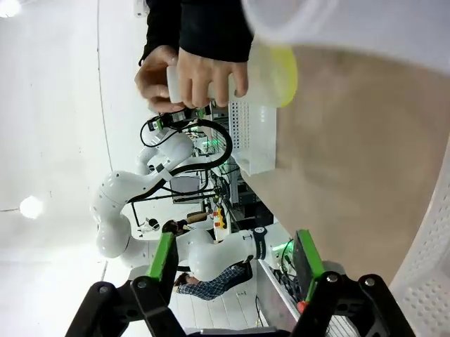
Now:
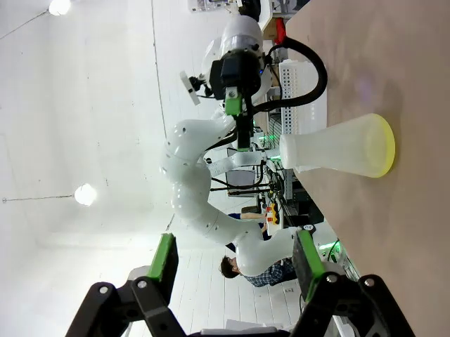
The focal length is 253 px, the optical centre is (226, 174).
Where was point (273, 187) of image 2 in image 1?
[218, 191]
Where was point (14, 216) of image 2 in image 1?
out of view
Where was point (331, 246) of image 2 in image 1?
[284, 246]
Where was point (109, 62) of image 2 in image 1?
[52, 67]
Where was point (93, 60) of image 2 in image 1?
[37, 65]
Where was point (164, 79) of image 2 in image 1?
[106, 86]
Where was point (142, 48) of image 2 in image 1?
[86, 53]
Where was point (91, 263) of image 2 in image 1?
[40, 279]
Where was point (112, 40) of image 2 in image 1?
[56, 45]
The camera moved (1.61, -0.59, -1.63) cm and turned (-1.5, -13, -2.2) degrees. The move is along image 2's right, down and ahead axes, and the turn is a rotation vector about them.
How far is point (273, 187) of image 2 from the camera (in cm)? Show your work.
Match in image 1: (218, 191)
Lens distortion: small
With the camera's turn undone = (218, 191) rotated by (1.5, 13, 2.2) degrees = (275, 185)
Disparity in x = 275 - 273 = 2 px, too small to triangulate
Depth ≈ 232.2 cm
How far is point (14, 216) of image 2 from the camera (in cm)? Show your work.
Match in image 1: out of view, so can't triangulate
Depth ≈ 299.7 cm
